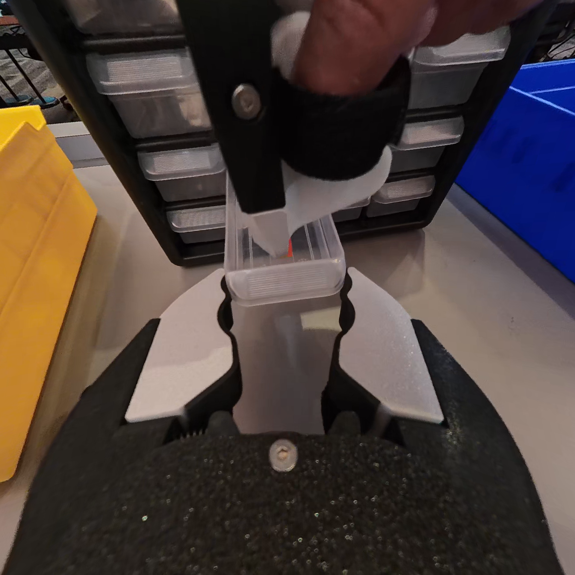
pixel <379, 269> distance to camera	23.4 centimetres.
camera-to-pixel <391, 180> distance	21.3 centimetres.
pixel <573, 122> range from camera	18.8 centimetres.
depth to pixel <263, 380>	17.6 centimetres.
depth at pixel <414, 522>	4.1 centimetres.
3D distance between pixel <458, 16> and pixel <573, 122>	21.7 centimetres.
